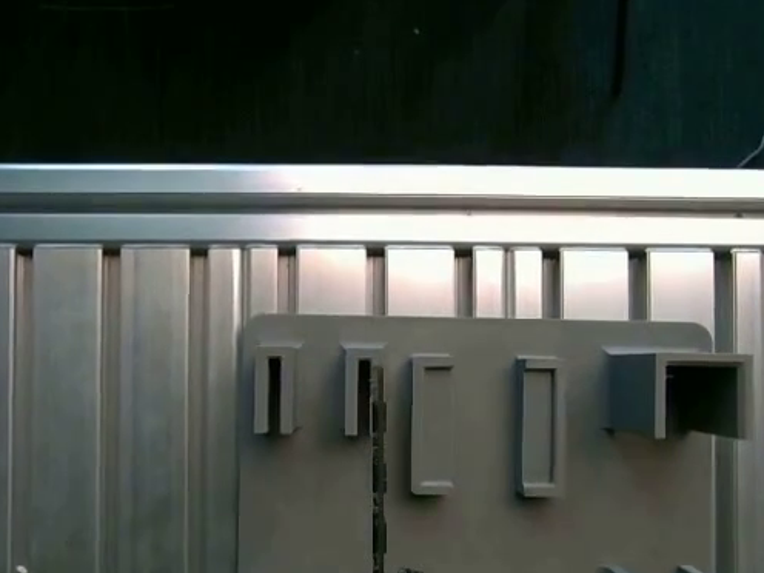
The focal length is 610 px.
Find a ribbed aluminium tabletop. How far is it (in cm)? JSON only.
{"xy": [46, 436], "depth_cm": 26.9}
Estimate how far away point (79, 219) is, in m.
0.268
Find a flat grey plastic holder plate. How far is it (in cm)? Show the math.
Location: (478, 559)
Edge pixels: (241, 496), (712, 505)
Apparent size = sqrt((712 - 241)^2 + (505 - 496)^2) = 471 px
Actual size ≈ 20.5 cm
Depth = focal length * actual size / apparent size = 610 * 20.5 / 471 = 26.5 cm
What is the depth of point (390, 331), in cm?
26.4
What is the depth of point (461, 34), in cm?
105.0
